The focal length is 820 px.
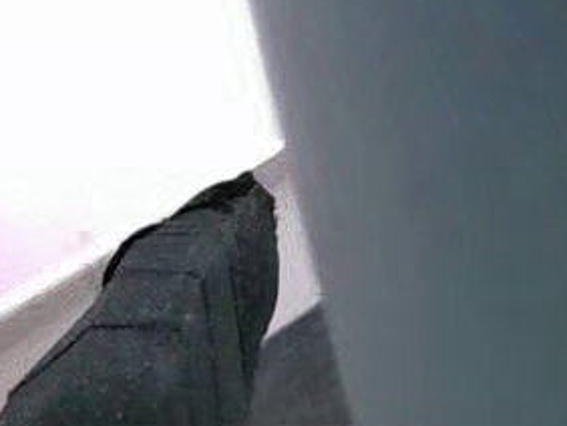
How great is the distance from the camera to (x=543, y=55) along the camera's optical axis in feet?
0.13

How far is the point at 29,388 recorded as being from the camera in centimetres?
7.3

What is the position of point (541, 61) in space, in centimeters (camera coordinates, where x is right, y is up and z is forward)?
(1.3, 0.8, 3.9)

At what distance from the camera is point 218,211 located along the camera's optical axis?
97mm

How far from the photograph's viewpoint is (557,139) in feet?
0.13

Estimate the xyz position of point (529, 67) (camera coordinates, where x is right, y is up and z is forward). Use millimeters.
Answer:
(12, 7, 39)

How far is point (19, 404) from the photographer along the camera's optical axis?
7.2 cm

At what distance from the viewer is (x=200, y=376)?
7.5 centimetres

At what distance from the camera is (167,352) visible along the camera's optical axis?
0.237ft

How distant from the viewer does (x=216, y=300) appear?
0.267 feet

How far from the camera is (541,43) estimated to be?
0.125 ft
